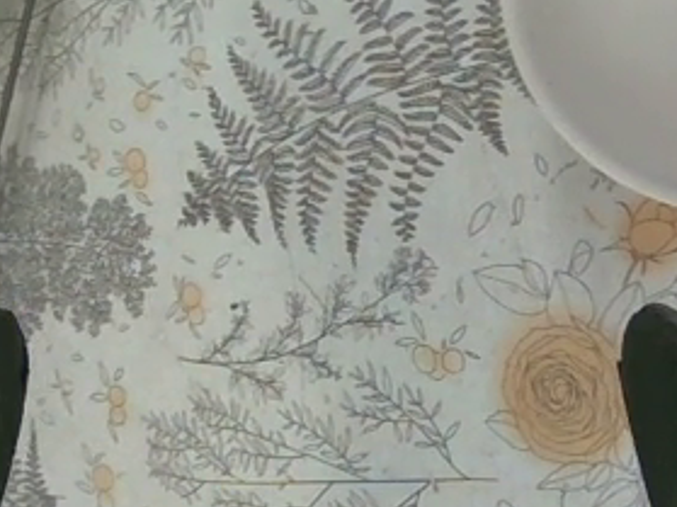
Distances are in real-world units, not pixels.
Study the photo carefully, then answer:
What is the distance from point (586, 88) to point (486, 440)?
124 millimetres

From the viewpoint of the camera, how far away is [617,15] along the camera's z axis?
27.1cm

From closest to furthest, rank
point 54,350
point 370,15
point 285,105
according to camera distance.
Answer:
1. point 370,15
2. point 285,105
3. point 54,350

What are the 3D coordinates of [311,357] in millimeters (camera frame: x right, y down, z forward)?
(-10, 36, 369)

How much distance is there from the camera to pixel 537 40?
251 mm

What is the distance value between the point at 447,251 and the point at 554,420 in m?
0.061

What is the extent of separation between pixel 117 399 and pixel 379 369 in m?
0.133

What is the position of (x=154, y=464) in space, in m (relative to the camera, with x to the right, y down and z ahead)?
(-0.073, 0.083, 0.421)

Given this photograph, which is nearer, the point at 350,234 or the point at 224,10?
the point at 350,234

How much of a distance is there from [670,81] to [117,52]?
23.2cm

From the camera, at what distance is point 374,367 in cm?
35.3

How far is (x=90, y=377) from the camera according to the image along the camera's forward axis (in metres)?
0.441

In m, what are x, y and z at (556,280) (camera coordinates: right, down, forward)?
(0.064, 0.008, 0.311)

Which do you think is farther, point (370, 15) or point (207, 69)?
point (207, 69)

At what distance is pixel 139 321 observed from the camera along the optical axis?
16.59 inches

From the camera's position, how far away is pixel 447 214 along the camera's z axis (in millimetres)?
333

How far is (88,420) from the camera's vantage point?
0.443m

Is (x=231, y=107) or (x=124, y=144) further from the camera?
(x=124, y=144)

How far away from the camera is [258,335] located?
15.09 inches

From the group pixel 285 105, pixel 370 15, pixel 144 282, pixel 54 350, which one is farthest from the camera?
pixel 54 350

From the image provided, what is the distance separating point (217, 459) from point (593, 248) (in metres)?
0.172

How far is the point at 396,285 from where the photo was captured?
346 mm

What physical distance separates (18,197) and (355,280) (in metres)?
0.186
